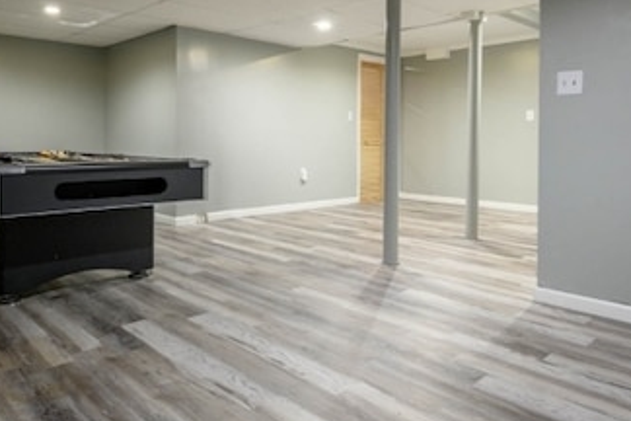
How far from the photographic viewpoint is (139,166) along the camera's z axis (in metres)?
2.57

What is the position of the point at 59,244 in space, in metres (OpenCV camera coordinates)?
(-1.51, 0.20, 2.64)

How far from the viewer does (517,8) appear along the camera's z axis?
456 centimetres

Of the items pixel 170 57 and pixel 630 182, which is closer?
pixel 630 182

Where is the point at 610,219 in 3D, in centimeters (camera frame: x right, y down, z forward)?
(148, 1, 290)

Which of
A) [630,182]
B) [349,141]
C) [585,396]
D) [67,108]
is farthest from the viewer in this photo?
[349,141]

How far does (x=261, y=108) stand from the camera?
572 cm

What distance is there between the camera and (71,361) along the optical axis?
191 cm

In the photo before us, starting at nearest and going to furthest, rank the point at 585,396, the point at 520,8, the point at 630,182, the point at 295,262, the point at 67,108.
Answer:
1. the point at 585,396
2. the point at 630,182
3. the point at 295,262
4. the point at 520,8
5. the point at 67,108

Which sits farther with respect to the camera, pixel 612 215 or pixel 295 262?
pixel 295 262

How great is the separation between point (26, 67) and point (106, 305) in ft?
13.3

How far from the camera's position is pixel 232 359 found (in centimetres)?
205

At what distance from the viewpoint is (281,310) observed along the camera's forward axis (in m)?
2.65

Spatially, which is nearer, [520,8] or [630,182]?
[630,182]

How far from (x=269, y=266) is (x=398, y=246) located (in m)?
1.11

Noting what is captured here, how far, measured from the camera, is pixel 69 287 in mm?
2807

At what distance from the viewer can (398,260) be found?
12.7 ft

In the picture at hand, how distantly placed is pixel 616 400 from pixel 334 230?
10.4ft

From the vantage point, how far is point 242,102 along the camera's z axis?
5.47 m

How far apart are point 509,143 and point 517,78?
0.82 metres

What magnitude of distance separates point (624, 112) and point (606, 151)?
0.21 metres

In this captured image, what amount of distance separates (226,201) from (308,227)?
98cm

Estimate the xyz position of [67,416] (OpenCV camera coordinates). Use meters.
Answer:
(-0.82, 0.67, 1.55)
